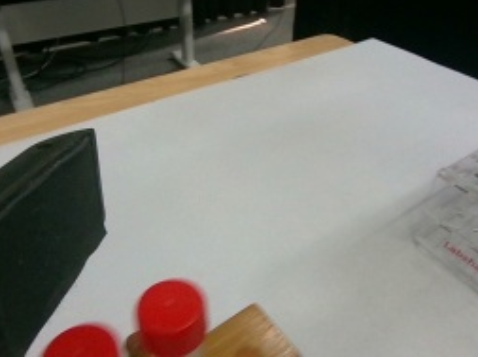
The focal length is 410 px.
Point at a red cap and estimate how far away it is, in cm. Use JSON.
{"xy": [170, 308], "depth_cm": 11.9}
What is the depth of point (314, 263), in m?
0.299
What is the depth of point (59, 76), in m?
1.855
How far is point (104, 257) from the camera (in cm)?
29.5
